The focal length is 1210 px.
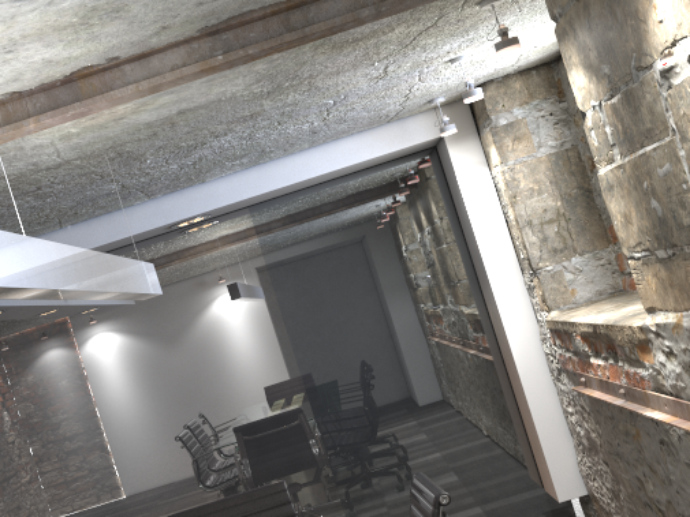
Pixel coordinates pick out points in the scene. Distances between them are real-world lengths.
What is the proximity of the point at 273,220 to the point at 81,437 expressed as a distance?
149 centimetres

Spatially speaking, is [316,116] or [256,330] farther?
[256,330]

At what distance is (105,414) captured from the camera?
6128 mm

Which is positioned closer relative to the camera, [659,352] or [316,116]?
[659,352]

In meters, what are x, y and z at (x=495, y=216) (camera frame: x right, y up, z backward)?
(0.70, 0.20, -5.78)

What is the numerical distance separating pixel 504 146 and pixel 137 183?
164 centimetres

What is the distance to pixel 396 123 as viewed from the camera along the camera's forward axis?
5.79m

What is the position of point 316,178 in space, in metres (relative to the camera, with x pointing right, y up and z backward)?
(-0.14, 0.38, -5.85)

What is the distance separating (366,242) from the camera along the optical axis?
615 cm

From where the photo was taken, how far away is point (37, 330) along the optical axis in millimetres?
6136

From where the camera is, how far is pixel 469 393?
20.1ft

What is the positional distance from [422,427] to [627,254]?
2555 millimetres

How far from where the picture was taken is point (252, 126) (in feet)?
15.1

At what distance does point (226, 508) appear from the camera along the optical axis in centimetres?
449

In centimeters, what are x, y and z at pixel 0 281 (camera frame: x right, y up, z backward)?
(-60, -4, -209)

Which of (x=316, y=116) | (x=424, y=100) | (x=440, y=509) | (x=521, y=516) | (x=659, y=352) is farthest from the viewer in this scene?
(x=521, y=516)

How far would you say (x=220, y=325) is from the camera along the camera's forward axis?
6.15 metres

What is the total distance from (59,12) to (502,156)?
10.8 ft

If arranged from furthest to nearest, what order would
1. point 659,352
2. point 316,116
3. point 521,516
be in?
point 521,516 > point 316,116 > point 659,352

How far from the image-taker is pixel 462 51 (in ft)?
14.7

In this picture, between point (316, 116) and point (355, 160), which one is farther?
point (355, 160)

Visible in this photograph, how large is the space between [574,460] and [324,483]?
1.26 m

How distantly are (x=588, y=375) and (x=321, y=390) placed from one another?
171 centimetres
